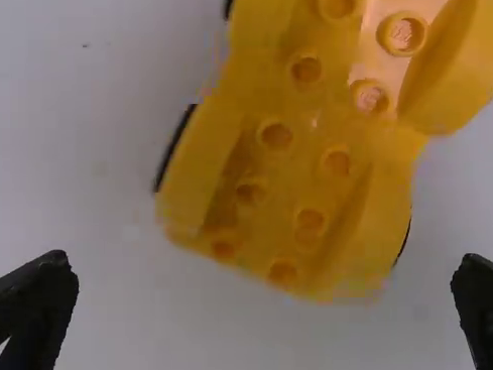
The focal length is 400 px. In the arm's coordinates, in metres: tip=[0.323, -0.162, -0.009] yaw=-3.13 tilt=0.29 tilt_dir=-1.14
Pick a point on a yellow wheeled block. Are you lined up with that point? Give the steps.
Yellow wheeled block: pixel (378, 17)
Spot straight below the gripper: (262, 274)
Offset right in the image: about 0.024 m
Offset up in the image: about 0.060 m
Image right, in the arm's axes = (cos(yaw), sin(yaw)) = (cos(-3.13), sin(-3.13)) = (-1.000, -0.012)
Image up, in the arm's axes = (-sin(yaw), cos(yaw)) = (0.012, -1.000)
Move = offset right * image right + offset up * image up = 0.024 * (-1.000, -0.012) + 0.060 * (0.012, -1.000) = (-0.023, -0.060) m
Target = tip + move = (0.323, -0.162) + (-0.023, -0.060) = (0.300, -0.222) m
Distance to move = sqrt((-0.023)^2 + (-0.060)^2) = 0.064 m
Lined up (within 0.02 m)? 0.064 >= 0.02, so no
